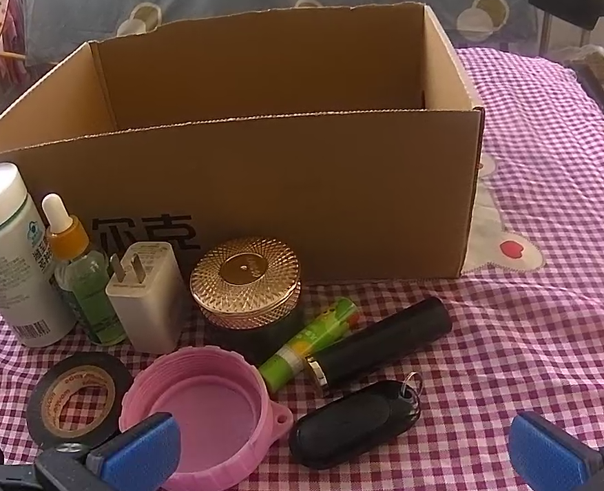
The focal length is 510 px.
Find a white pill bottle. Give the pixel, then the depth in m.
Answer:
(3, 255), 0.240 m

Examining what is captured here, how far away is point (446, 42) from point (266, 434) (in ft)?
0.824

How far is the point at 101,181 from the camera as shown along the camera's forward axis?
0.263 m

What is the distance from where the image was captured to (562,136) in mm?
413

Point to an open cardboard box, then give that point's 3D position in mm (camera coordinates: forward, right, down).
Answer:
(282, 183), at (256, -10, -31)

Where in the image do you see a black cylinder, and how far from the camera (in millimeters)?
(386, 341), 241 millimeters

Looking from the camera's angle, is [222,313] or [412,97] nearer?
[222,313]

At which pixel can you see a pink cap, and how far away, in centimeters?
(206,417), 23.3 centimeters

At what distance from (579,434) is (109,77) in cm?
45.9

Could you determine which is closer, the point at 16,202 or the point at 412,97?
the point at 16,202

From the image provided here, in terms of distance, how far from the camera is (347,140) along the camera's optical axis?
0.780 feet

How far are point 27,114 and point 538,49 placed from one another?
1651mm

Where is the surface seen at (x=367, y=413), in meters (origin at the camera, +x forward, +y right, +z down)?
(0.216, 0.028, 0.073)

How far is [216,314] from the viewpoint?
0.784 ft

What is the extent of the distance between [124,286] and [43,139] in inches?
7.25

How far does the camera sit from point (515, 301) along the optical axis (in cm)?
26.9

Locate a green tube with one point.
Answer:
[310,348]

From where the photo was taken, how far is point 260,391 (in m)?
0.220

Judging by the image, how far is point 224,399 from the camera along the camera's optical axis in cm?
24.0

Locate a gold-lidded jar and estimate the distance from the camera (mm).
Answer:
(248, 286), 244 mm

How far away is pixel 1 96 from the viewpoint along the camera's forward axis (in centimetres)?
163.7

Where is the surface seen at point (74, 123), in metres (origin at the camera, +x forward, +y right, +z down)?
(0.398, -0.193, -0.106)
